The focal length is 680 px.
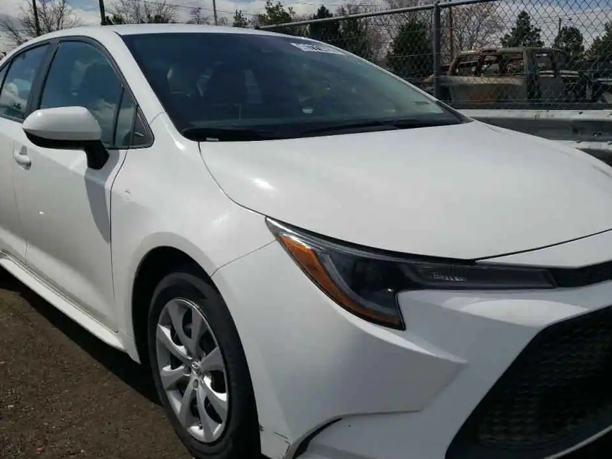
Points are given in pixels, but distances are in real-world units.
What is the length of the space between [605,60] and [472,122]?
10.6ft

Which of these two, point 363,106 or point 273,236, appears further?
point 363,106

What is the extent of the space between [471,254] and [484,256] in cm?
4

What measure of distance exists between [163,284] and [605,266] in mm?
1478

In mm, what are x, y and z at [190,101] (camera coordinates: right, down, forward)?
(-477, -526, 2814)

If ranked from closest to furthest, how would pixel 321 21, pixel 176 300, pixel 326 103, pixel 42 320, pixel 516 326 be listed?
pixel 516 326
pixel 176 300
pixel 326 103
pixel 42 320
pixel 321 21

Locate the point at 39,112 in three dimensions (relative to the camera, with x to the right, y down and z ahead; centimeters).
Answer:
(-109, -48, 280)

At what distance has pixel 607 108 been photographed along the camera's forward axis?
18.2ft

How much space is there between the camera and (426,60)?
688 cm

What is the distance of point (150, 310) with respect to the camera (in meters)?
2.57

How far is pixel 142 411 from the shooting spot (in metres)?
2.92

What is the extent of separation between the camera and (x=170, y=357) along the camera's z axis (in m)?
2.56

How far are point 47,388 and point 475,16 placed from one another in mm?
5896

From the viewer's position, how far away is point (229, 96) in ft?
9.67

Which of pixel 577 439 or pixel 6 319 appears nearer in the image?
pixel 577 439

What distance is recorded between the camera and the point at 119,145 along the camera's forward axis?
2.81 metres

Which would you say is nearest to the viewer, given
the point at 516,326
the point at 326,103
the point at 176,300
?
the point at 516,326

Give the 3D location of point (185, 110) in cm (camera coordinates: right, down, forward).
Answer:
(-48, -47, 273)

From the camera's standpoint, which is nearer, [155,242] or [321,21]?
[155,242]

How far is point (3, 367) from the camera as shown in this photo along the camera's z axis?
339cm

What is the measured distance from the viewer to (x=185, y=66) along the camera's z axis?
302 centimetres

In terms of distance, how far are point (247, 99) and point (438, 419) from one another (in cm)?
166

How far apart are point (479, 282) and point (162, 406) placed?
60.0 inches
